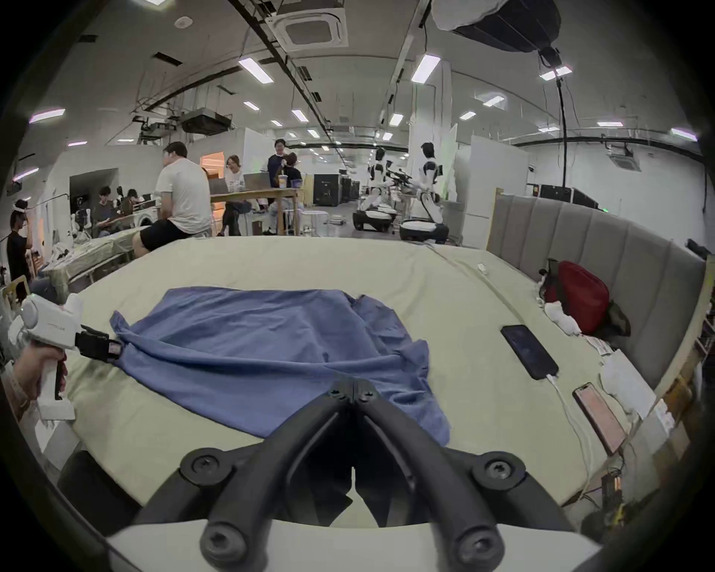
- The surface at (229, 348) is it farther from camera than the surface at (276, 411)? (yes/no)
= Yes
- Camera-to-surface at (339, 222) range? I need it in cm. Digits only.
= 419.3
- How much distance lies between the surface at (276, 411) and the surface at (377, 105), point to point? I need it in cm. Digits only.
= 847.8
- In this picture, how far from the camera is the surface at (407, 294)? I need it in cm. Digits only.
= 53.8
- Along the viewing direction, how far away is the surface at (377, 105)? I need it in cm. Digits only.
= 564.5
